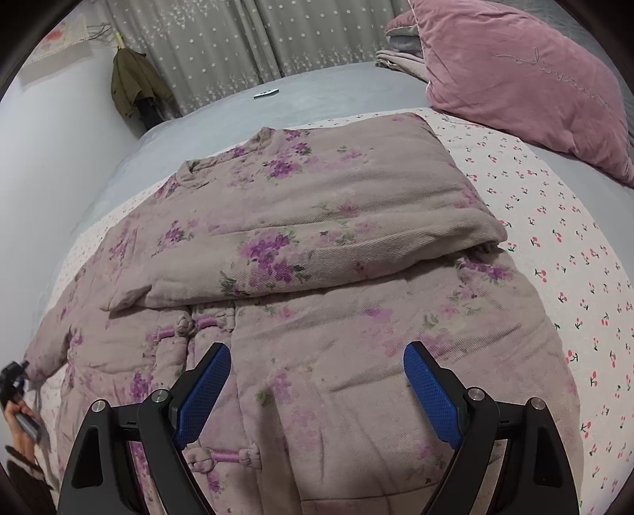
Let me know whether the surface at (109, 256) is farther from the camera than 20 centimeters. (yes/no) yes
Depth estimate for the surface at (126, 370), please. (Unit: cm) about 16.3 centimeters
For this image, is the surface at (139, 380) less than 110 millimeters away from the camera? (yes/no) no
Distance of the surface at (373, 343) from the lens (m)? about 0.147 meters
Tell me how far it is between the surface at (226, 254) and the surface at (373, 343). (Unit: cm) about 13.1 centimeters
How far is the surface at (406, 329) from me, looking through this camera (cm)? about 14.6 centimeters
